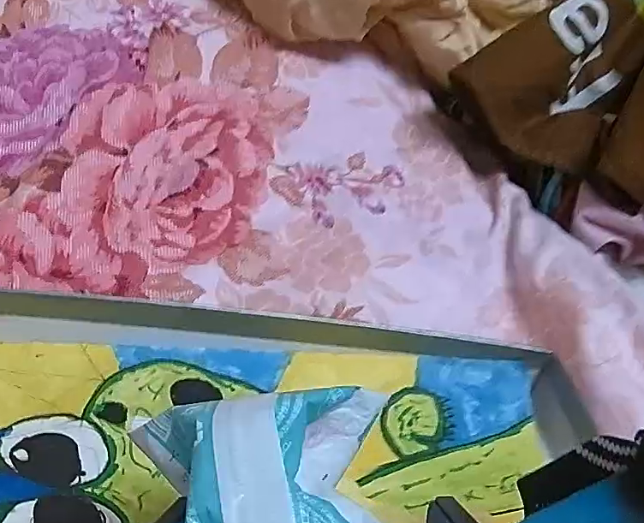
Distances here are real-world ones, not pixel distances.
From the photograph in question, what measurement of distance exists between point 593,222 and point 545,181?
6.0 centimetres

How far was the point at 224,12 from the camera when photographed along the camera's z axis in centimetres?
47.4

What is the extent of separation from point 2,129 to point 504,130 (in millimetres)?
354

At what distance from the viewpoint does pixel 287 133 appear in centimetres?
45.1

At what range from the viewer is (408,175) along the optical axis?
471mm

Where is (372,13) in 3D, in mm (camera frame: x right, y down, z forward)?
(39, -193, 468)

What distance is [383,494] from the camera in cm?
27.6

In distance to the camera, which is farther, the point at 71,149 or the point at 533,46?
the point at 533,46

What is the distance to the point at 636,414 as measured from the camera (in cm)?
31.9

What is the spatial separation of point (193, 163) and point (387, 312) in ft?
0.516

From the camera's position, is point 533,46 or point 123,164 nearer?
point 123,164

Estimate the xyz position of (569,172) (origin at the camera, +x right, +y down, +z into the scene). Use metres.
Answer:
(0.186, -0.072, 0.459)

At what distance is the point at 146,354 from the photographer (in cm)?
31.0

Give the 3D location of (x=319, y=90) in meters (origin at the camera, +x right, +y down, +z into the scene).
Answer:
(-0.001, -0.131, 0.479)

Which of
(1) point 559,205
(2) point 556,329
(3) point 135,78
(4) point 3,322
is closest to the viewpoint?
(4) point 3,322

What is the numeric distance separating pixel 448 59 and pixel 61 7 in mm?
295

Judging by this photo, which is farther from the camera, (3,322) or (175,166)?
(175,166)

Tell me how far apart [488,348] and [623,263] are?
0.175 m

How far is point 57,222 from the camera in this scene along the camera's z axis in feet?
1.183

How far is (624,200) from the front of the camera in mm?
423

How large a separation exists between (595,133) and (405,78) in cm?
16.1

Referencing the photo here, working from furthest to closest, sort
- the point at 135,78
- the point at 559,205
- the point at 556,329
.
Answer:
the point at 559,205 → the point at 135,78 → the point at 556,329

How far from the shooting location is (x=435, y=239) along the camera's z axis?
446mm
